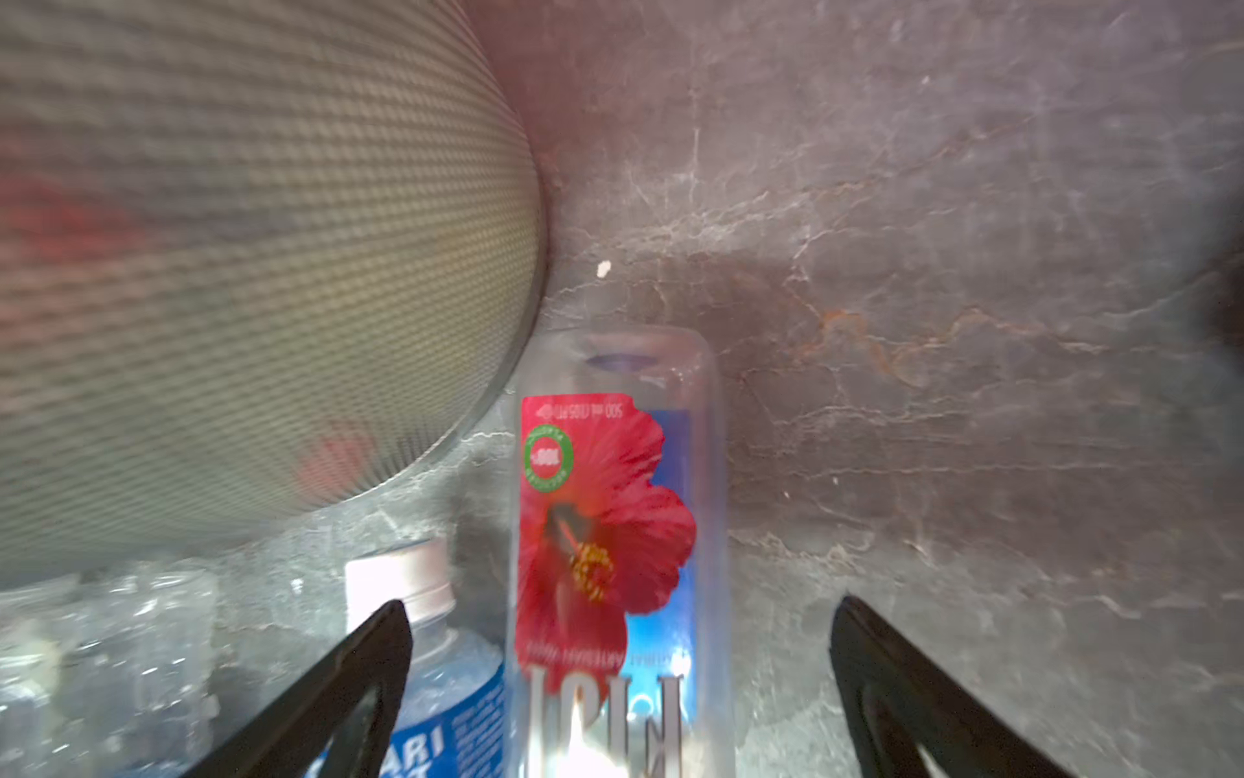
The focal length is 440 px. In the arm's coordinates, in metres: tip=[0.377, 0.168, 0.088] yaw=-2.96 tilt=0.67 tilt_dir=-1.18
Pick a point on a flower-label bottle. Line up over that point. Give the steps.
Flower-label bottle: at (606, 526)
Where the gripper would land: (623, 617)
Offset right in the image ≈ -0.004 m
Offset up in the image ≈ 0.019 m
Image right, in the arm's axes = (cos(yaw), sin(yaw)) = (cos(-2.96), sin(-2.96)) = (-0.984, -0.181)
Image up, in the arm's axes = (-sin(yaw), cos(yaw)) = (0.181, -0.984)
Move = offset right × image right + offset up × image up = -0.004 × (-0.984, -0.181) + 0.019 × (0.181, -0.984) = (0.007, -0.018) m
Target = tip + move = (0.377, 0.168) + (0.007, -0.018) = (0.384, 0.150) m
Length of the move = √(0.007² + (-0.018)²) = 0.019 m
Lined up to begin with (within 0.02 m)? 0.019 < 0.02, so yes
